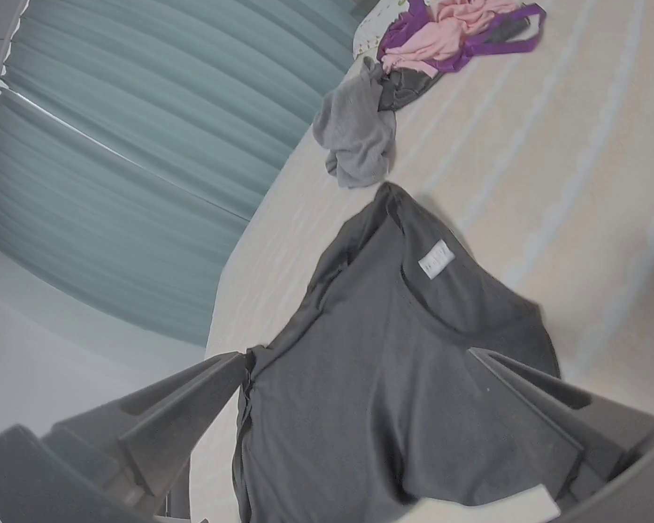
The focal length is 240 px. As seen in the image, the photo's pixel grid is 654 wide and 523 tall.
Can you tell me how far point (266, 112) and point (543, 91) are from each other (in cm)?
151.1

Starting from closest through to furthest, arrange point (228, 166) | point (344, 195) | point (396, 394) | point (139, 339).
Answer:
point (396, 394) < point (344, 195) < point (228, 166) < point (139, 339)

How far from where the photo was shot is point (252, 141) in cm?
141.6

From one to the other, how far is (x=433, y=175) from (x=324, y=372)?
0.941 feet

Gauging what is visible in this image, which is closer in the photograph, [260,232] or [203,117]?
[260,232]

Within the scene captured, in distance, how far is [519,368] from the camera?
0.063 meters

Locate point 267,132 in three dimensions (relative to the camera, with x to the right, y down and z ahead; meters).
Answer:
(-0.393, -0.806, 1.403)

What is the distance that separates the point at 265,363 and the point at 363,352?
25.3cm

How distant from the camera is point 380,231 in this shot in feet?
0.929

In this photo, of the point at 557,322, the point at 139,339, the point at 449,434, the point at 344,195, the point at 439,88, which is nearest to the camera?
the point at 557,322

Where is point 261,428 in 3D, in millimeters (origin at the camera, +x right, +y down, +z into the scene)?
(-117, 292, 379)

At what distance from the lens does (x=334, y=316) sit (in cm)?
33.2

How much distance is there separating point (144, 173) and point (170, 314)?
4.399ft

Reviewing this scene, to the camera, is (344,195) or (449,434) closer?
(449,434)

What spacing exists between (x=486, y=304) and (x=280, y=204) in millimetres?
810

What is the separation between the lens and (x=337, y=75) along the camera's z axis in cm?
125.7

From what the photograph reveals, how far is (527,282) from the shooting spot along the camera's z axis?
14.6 cm

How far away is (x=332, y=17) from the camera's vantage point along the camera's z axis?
1.031 meters

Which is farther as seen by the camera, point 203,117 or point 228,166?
point 228,166

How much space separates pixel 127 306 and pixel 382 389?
104.63 inches

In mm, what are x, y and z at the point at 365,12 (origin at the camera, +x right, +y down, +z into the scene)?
(199, -1481, 995)

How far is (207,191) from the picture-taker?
1544 mm

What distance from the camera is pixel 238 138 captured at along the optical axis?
1385 millimetres
